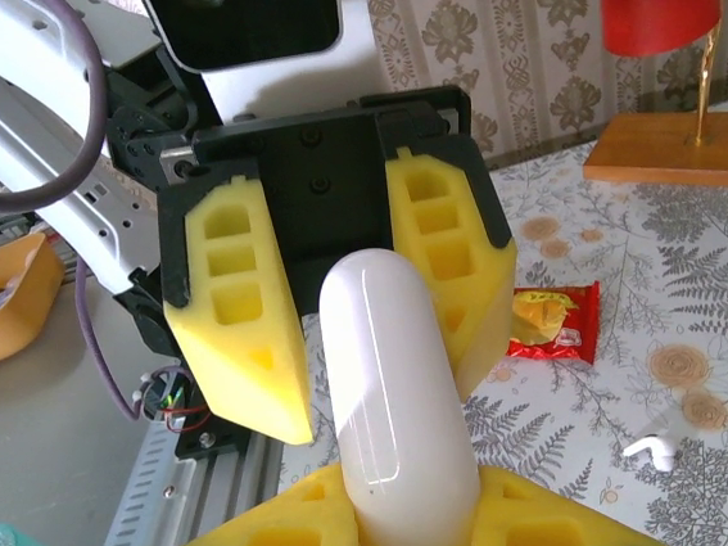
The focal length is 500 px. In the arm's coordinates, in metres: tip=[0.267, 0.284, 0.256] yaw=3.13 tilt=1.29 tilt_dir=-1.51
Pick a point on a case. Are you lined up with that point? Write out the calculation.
Case: pixel (392, 411)
Going straight down, the gripper lands at: (414, 499)
Gap right in the image ~ 0.003 m
Gap up in the image ~ 0.002 m
Image right, in the arm's axes = (cos(yaw), sin(yaw)) = (cos(3.13), sin(3.13)) = (-1.000, 0.012)
Image up, in the arm's axes = (-sin(yaw), cos(yaw)) = (-0.012, -1.000)
Move = gap right * image right + gap up * image up = 0.003 * (-1.000, 0.012) + 0.002 * (-0.012, -1.000) = (-0.003, -0.002) m
New position = tip + move = (0.267, 0.284) + (-0.003, -0.002) = (0.264, 0.282) m
Length of the move = sqrt((-0.003)**2 + (-0.002)**2) = 0.004 m
Lined up (within 0.02 m)? 0.004 < 0.02, so yes
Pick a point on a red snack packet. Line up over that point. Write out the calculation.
Red snack packet: pixel (552, 324)
Going straight down, the gripper lands at: (414, 499)
Gap right in the image ~ 0.065 m
Gap up in the image ~ 0.252 m
Image right, in the arm's axes = (cos(yaw), sin(yaw)) = (cos(3.13), sin(3.13)) = (-1.000, 0.012)
Image up, in the arm's axes = (-sin(yaw), cos(yaw)) = (-0.012, -1.000)
Move = gap right * image right + gap up * image up = 0.065 * (-1.000, 0.012) + 0.252 * (-0.012, -1.000) = (-0.068, -0.251) m
New position = tip + move = (0.267, 0.284) + (-0.068, -0.251) = (0.199, 0.033) m
Length of the move = sqrt((-0.068)**2 + (-0.251)**2) = 0.260 m
Lined up already (within 0.02 m)? 0.260 >= 0.02, so no
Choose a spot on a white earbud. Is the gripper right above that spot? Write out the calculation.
White earbud: pixel (651, 446)
Going straight down, the gripper lands at: (414, 499)
Gap right in the image ~ 0.100 m
Gap up in the image ~ 0.132 m
Image right, in the arm's axes = (cos(yaw), sin(yaw)) = (cos(3.13), sin(3.13)) = (-1.000, 0.012)
Image up, in the arm's axes = (-sin(yaw), cos(yaw)) = (-0.012, -1.000)
Move = gap right * image right + gap up * image up = 0.100 * (-1.000, 0.012) + 0.132 * (-0.012, -1.000) = (-0.102, -0.131) m
New position = tip + move = (0.267, 0.284) + (-0.102, -0.131) = (0.165, 0.153) m
Length of the move = sqrt((-0.102)**2 + (-0.131)**2) = 0.166 m
Lined up (within 0.02 m)? 0.166 >= 0.02, so no
